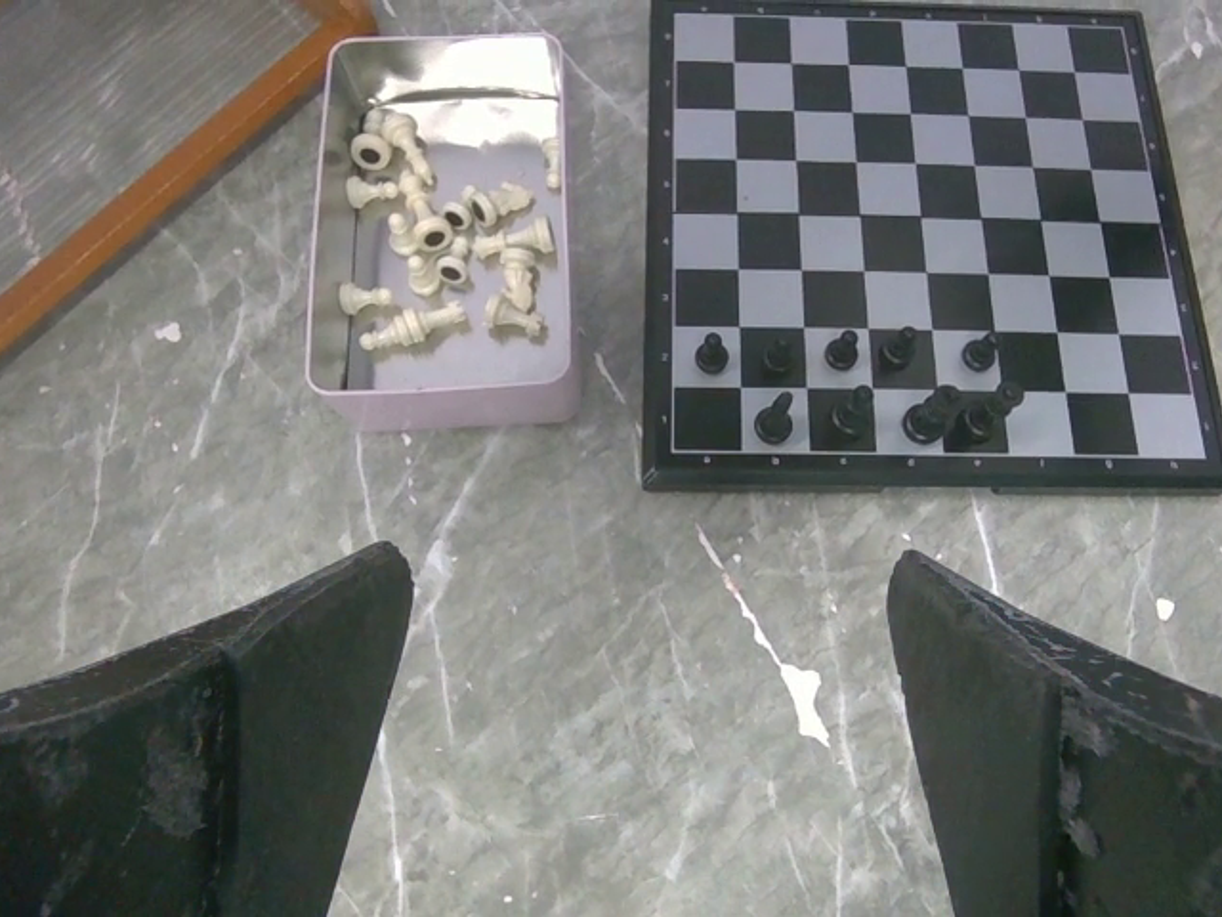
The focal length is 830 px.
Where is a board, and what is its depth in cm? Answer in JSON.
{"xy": [909, 153], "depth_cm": 43.4}
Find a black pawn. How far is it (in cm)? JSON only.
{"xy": [713, 354], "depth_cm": 38.7}
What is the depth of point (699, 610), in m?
0.379
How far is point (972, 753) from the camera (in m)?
0.107
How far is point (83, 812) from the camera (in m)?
0.068
